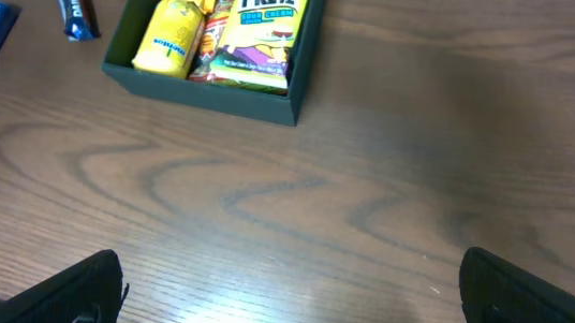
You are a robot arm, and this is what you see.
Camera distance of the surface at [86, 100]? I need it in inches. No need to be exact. 16in from the camera.
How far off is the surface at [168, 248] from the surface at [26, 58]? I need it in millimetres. 316mm or so.
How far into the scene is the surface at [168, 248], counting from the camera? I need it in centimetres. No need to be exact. I'd say 37cm.
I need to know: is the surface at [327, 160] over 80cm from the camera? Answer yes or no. no
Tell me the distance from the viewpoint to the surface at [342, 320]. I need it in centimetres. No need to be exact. Around 35cm.
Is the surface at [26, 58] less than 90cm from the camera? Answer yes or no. yes
